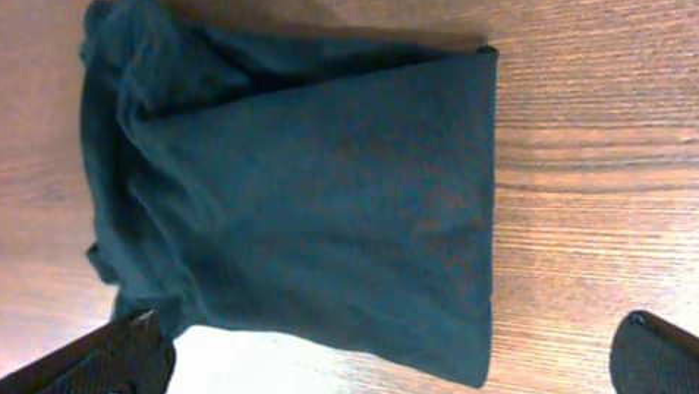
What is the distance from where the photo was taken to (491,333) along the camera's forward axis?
21.8 cm

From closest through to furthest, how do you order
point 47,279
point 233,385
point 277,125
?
point 277,125, point 233,385, point 47,279

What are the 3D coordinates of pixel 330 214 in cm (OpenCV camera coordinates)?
(-0.9, 0.9, 24.4)

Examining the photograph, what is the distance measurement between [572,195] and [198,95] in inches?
7.78

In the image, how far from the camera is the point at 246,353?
0.32 meters

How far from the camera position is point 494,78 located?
199mm

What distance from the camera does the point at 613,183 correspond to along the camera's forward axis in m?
0.20

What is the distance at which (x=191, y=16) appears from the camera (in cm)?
29.7

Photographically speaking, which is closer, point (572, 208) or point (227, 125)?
point (572, 208)

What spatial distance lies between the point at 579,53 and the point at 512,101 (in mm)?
35

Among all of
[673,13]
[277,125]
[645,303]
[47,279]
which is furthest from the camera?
[47,279]

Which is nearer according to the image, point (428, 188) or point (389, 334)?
point (428, 188)

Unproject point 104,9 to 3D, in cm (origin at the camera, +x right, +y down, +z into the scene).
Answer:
(-15.2, -11.7, 30.6)

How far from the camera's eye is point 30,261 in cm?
43.0

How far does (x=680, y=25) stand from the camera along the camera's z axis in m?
0.17

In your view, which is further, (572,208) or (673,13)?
(572,208)

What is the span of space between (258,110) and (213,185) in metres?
0.06

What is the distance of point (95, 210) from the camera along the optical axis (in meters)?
0.30

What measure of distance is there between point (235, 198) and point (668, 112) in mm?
214

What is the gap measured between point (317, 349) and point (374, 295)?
0.238 ft

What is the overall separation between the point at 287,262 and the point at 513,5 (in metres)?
0.17

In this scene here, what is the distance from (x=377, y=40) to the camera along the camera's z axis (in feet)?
0.78

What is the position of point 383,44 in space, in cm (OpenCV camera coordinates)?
(1.7, -7.6, 23.6)
